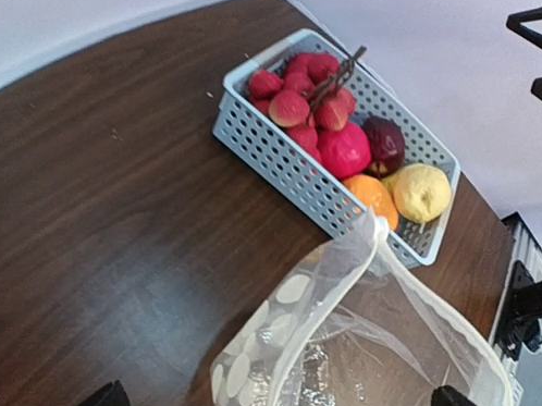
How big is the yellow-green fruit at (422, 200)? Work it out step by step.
Actual size ≈ 6.8 cm
Opposite edges: (422, 164), (422, 222)
Size in pixels = 222 - 164 = 58 px
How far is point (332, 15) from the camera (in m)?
0.653
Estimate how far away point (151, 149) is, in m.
0.382
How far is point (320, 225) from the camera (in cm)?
43.3
